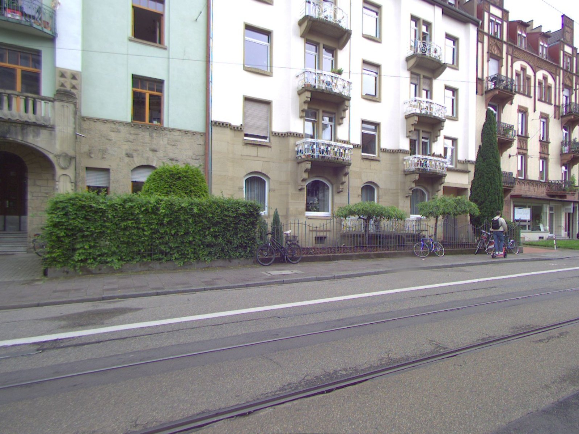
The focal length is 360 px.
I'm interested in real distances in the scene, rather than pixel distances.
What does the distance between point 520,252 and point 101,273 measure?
18090mm

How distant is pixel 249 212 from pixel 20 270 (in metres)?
6.12

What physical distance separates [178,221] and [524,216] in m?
30.5

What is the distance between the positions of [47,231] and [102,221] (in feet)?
3.96

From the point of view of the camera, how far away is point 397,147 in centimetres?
2203

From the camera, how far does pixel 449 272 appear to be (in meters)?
10.3

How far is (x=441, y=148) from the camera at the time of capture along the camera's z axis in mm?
24642

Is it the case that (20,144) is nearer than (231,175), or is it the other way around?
(20,144)

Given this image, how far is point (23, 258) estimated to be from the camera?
11.4 m

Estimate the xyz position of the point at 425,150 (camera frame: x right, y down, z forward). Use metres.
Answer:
(9.21, -4.35, 23.75)

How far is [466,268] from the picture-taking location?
1128 cm

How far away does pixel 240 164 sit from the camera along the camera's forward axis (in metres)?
17.7

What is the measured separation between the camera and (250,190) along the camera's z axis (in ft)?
61.4

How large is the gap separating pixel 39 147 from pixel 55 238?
4770 mm

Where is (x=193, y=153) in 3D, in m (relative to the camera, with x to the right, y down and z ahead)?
(-4.35, -2.78, 16.60)

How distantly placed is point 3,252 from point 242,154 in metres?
9.90

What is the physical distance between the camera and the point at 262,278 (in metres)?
8.94

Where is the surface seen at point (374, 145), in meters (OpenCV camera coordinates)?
(5.34, -4.27, 22.06)

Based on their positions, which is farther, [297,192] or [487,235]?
[297,192]

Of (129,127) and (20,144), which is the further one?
(129,127)

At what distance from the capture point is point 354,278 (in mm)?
9317

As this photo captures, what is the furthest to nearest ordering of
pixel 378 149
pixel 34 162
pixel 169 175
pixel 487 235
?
1. pixel 378 149
2. pixel 487 235
3. pixel 34 162
4. pixel 169 175

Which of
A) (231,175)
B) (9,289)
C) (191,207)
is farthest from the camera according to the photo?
(231,175)
